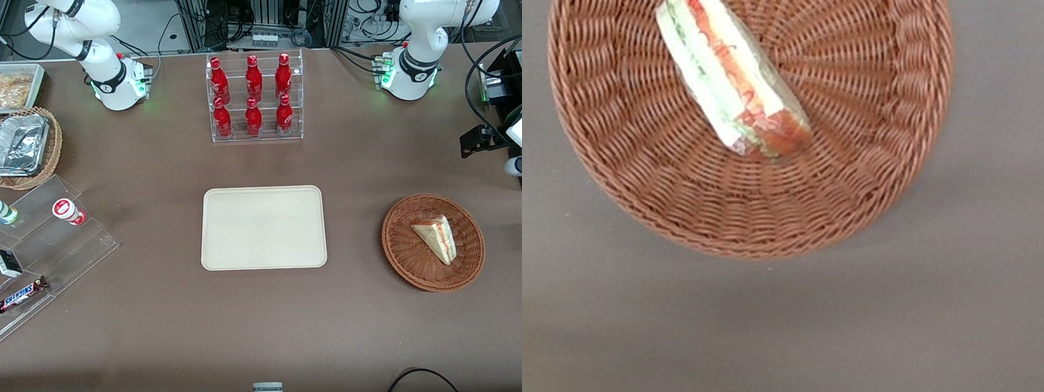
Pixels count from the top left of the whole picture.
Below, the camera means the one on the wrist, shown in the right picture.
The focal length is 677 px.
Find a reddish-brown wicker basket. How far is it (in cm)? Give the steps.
Pixel: (857, 166)
Endpoints: (549, 50), (952, 50)
Span in pixels = 952 - 549 = 403 px
Actual span ≈ 29.1 cm
Depth = focal length * actual span / span in pixels = 677 * 29.1 / 403 = 48.9 cm
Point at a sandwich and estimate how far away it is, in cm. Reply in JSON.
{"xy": [731, 70], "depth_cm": 44.4}
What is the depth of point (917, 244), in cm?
58.5
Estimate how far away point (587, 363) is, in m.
0.618
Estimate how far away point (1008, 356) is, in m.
0.616
